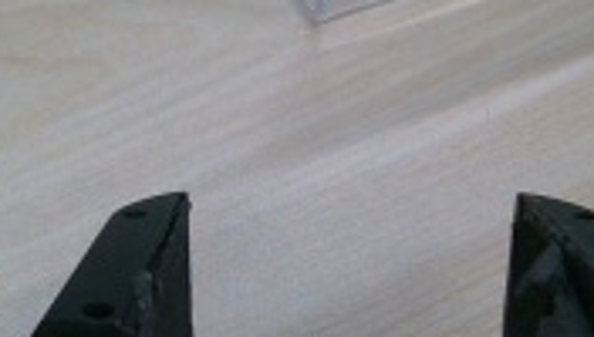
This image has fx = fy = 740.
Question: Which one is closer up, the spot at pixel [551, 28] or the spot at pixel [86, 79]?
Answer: The spot at pixel [86, 79], I think.

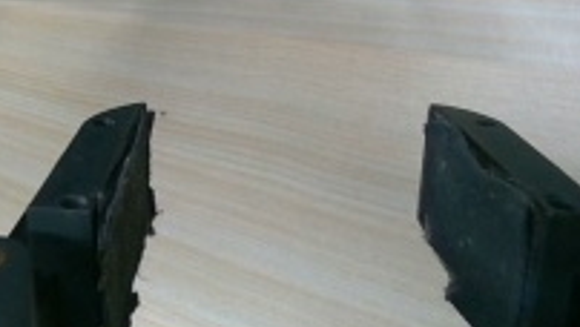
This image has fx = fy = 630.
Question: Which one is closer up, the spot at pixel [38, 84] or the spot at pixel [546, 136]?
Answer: The spot at pixel [546, 136], I think.

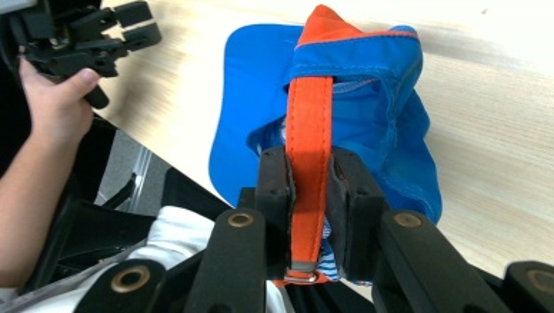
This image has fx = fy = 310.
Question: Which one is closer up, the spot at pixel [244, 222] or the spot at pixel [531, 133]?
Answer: The spot at pixel [244, 222], I think.

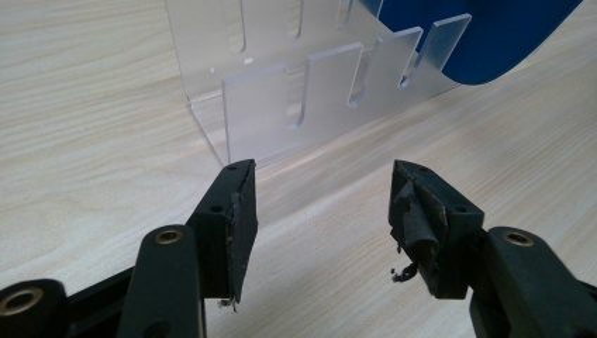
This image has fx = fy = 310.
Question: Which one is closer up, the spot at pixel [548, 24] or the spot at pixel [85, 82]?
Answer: The spot at pixel [548, 24], I think.

